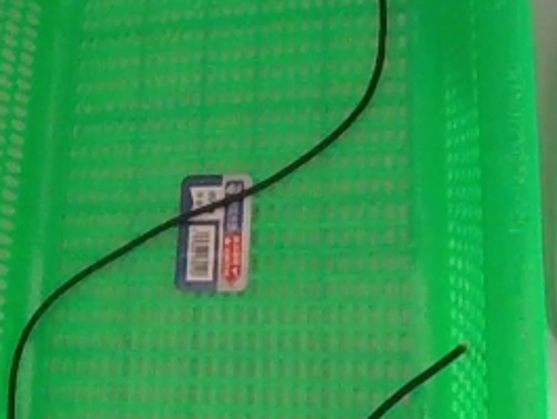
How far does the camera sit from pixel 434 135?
14.37 inches

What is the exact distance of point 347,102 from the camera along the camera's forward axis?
38.4 cm

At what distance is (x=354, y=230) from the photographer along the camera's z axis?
368mm

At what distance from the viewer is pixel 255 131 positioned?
1.286 ft

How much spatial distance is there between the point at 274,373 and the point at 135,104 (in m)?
0.15

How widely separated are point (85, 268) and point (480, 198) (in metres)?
0.20

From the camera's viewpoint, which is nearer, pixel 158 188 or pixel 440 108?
pixel 440 108

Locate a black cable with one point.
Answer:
[314, 152]

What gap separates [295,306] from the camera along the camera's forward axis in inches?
14.41

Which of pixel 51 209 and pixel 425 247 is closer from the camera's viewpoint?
pixel 425 247

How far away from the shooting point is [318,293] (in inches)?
14.37

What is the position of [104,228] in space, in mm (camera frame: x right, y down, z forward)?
(-84, 9, 398)

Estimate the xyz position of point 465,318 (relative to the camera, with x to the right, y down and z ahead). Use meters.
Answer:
(0.069, 0.041, 0.308)

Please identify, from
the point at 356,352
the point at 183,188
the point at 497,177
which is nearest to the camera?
the point at 497,177

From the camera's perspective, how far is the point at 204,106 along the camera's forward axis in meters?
0.40

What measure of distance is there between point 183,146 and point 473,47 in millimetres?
156

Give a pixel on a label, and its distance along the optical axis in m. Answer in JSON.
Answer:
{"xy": [217, 230], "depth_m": 0.382}

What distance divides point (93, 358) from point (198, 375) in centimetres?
5.2

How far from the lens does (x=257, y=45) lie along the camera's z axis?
403 millimetres
